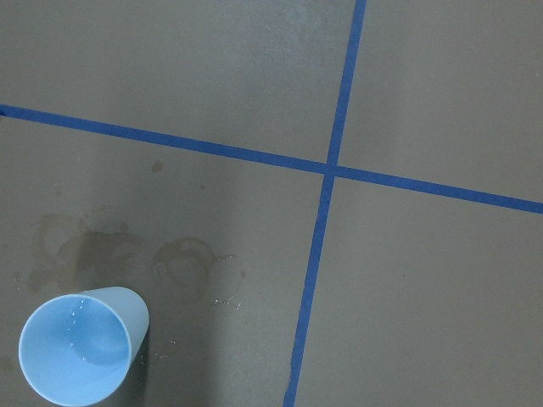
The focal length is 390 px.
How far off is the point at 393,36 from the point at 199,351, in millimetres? It comes to 337 millimetres.
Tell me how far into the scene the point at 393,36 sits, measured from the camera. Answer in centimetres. The camera is 35.9 centimetres from the point at 393,36.
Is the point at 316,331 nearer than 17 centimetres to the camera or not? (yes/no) no
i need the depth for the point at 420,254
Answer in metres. 0.359 metres or so.
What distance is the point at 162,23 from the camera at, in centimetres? It's roughly 35.3 centimetres from the lens.
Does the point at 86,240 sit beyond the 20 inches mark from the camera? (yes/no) no
